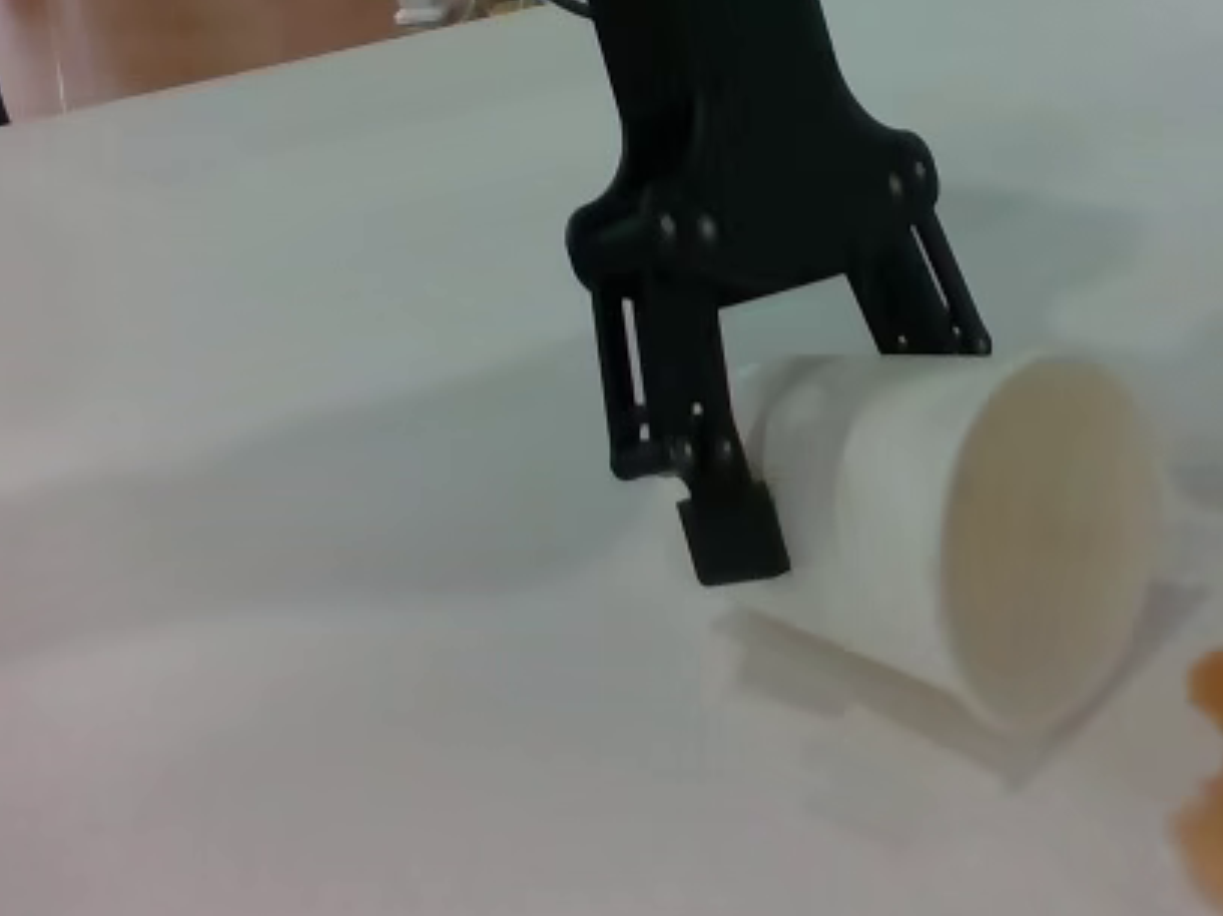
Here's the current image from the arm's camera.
Input: Quick check: is the cup narrow enough for fingers that open to 20 centimetres?
Output: yes
Input: Which horizontal direction must the cup itself travel to be centred in the picture?
Output: left
